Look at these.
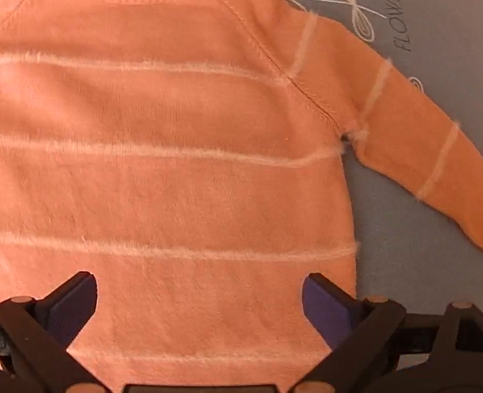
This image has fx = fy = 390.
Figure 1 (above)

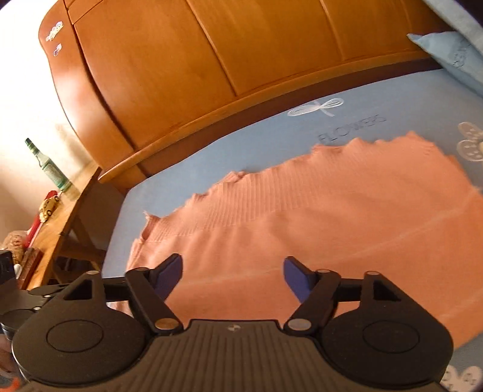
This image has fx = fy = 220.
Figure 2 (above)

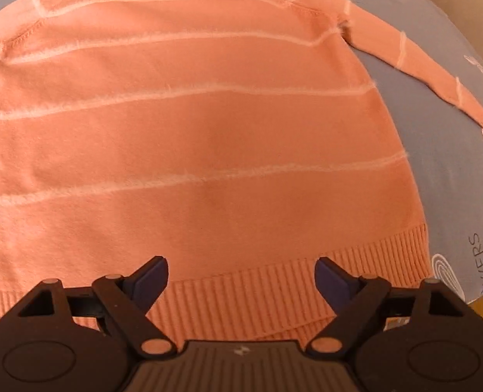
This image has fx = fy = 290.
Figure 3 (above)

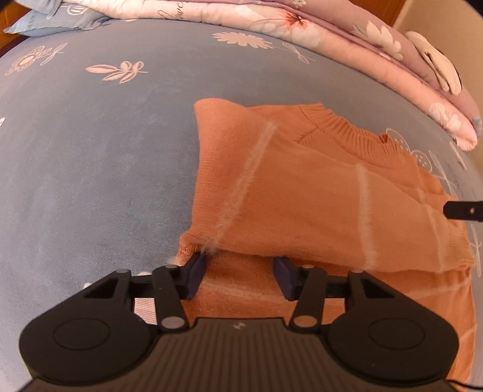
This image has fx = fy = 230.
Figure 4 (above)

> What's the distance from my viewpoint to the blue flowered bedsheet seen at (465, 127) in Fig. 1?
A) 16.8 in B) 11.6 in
A)
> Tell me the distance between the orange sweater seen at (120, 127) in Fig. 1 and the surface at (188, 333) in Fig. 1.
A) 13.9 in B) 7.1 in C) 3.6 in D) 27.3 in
B)
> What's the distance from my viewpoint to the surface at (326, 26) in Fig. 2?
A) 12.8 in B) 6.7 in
A)
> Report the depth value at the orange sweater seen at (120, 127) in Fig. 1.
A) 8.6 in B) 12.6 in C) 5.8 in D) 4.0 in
B)
